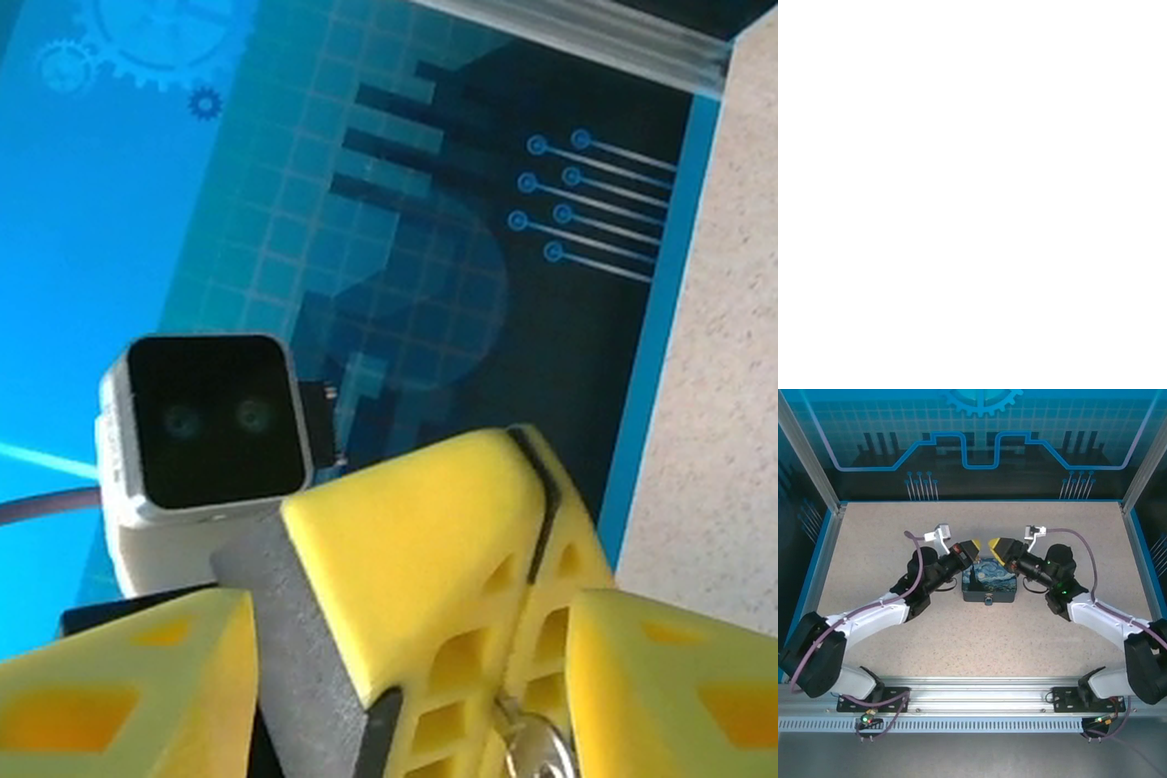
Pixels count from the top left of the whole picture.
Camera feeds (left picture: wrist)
the padlock at <527, 772> lateral displacement (millimeters; positive means right): 18
gripper advance to level with the padlock at <527, 772> (millimeters): 18
